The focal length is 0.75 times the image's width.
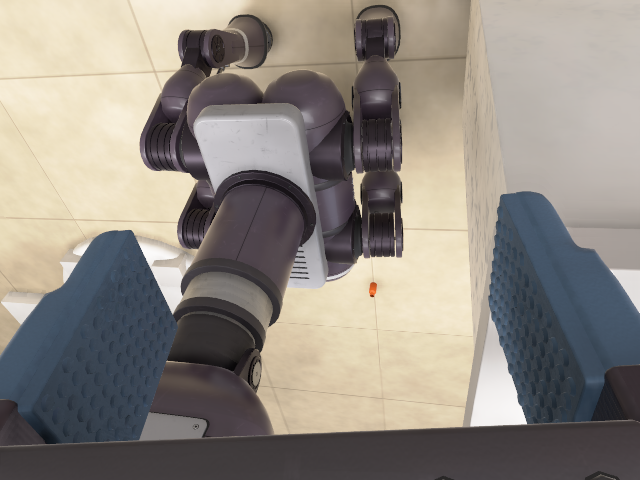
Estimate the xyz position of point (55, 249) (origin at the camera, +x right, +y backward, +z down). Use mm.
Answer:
(-1163, -2138, 42)

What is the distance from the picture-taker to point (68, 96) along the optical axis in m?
1.555

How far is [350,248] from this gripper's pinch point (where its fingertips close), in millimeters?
871

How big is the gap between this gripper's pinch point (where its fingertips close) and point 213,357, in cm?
54.9

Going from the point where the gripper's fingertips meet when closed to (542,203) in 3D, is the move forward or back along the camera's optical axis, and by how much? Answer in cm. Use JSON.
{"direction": "back", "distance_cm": 2.3}

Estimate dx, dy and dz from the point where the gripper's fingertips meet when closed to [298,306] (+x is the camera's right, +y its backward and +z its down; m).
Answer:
(-0.093, -1.977, 0.281)

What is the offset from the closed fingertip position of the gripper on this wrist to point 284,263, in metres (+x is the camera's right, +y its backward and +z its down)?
(-0.057, -0.658, 0.031)

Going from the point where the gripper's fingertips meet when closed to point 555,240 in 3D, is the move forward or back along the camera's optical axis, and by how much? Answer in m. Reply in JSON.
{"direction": "back", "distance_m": 0.033}

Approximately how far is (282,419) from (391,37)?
98.18 inches

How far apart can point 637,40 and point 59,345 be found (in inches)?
33.41

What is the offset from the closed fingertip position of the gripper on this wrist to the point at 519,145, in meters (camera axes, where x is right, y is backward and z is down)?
(0.227, -0.421, -0.115)

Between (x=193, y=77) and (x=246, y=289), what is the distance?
50.5cm

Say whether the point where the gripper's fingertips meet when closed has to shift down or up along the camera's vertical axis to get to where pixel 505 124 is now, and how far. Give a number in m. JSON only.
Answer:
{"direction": "up", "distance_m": 0.147}

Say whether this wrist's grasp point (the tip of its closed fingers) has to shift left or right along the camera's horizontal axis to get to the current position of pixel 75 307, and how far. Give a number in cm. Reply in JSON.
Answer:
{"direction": "left", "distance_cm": 5.2}

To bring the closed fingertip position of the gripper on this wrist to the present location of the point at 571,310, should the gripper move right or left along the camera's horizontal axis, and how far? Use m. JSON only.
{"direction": "right", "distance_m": 0.044}

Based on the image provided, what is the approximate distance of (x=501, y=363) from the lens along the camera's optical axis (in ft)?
1.624

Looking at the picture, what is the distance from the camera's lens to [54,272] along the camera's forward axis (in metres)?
2.265

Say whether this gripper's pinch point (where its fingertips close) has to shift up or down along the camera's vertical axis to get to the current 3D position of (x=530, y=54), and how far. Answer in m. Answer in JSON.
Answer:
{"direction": "up", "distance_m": 0.279}

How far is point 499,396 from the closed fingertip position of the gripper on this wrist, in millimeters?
482

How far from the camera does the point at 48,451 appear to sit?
2.72 inches
